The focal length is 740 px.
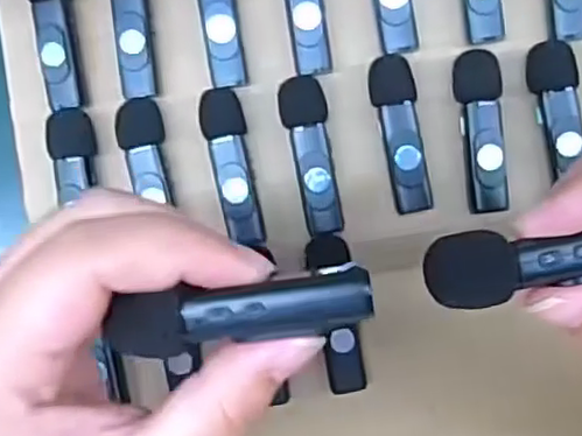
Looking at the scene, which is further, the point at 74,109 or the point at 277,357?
the point at 74,109

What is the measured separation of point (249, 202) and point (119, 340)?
0.14 metres

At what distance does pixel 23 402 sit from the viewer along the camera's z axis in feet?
0.53

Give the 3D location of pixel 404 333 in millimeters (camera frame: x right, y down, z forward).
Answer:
(50, 51, 328)

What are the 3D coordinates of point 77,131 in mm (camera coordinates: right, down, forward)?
(-89, -36, 311)

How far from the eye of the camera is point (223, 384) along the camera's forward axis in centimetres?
17.2

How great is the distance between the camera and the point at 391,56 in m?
0.30

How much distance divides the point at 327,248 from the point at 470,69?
9.4 centimetres

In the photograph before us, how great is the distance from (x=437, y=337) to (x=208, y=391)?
17.5 cm

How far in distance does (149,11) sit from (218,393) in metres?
0.19

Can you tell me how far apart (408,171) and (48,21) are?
160 millimetres

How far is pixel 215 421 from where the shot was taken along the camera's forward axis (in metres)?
0.17

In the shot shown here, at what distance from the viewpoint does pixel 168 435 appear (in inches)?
6.74

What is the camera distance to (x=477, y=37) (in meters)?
0.30

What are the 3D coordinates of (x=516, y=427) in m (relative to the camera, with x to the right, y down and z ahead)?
(0.095, 0.088, 0.313)

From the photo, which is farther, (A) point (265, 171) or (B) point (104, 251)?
(A) point (265, 171)

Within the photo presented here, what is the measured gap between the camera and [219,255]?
0.560 ft

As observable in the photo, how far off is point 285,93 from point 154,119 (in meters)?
0.06

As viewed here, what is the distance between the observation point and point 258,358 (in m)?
0.17

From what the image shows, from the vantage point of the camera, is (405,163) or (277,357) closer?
(277,357)

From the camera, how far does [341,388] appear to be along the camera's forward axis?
1.009ft
